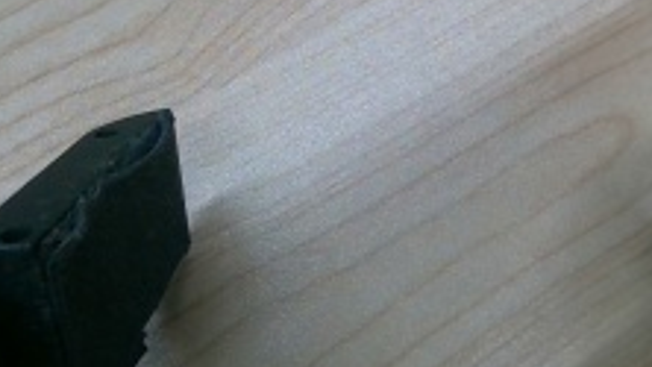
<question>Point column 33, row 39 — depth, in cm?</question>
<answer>Depth: 12.3 centimetres.</answer>
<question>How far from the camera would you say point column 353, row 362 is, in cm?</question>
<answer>Looks like 9.6 centimetres.</answer>
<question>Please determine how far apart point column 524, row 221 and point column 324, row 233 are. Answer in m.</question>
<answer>Straight line: 0.033 metres.</answer>
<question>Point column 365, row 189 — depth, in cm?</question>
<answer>10.6 centimetres from the camera.</answer>
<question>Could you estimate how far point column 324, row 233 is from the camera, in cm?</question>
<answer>Looks like 10.4 centimetres.</answer>
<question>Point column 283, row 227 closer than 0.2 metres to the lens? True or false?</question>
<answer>True.</answer>
